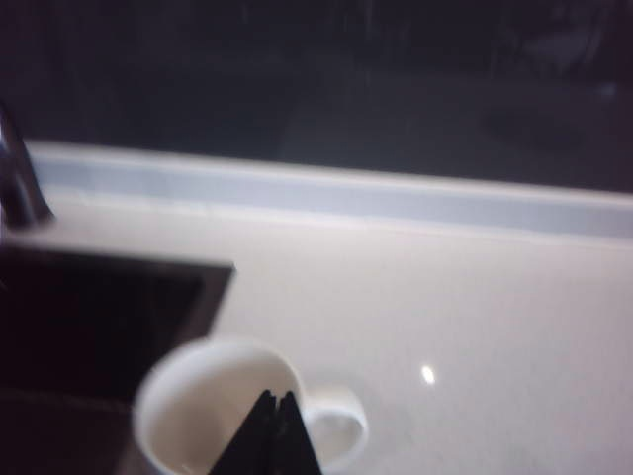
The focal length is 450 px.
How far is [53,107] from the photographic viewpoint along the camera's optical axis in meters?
0.513

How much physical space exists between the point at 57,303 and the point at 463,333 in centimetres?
37.0

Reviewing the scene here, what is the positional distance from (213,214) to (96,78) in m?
0.192

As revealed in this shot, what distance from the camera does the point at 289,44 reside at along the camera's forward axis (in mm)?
458

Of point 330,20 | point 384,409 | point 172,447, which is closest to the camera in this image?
point 172,447

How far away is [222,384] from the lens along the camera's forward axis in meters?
0.270

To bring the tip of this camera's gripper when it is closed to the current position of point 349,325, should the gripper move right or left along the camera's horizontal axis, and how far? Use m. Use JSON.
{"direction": "right", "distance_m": 0.034}

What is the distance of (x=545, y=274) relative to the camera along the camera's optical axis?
0.480 metres

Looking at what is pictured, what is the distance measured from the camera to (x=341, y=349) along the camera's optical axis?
1.257 feet

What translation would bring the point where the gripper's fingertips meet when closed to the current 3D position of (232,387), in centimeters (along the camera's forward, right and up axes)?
(17.6, -4.5, -5.4)

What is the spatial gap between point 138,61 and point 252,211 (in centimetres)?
20.1

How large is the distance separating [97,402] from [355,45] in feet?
1.285

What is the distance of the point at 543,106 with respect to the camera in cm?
48.0

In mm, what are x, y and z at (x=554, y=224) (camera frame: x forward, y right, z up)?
(539, 277, 14)

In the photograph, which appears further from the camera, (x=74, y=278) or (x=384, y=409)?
(x=74, y=278)

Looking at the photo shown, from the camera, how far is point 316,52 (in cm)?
46.1

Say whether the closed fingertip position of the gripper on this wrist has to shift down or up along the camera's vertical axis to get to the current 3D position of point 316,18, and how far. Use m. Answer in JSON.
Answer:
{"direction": "up", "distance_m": 0.251}

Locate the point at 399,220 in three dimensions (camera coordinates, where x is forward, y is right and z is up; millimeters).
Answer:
(546, 94, 19)

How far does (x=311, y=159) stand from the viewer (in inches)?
20.73

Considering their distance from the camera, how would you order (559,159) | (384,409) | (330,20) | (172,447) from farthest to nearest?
(559,159) > (330,20) > (384,409) > (172,447)

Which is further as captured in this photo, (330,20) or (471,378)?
(330,20)

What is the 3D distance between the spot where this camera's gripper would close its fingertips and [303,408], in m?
0.159

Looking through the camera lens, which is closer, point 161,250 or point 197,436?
point 197,436

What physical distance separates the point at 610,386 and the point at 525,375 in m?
0.067

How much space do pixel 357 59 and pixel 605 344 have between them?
0.356 meters

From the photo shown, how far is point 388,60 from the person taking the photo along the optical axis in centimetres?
46.2

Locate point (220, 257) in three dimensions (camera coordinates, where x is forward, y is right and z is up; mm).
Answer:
(482, -109, -23)
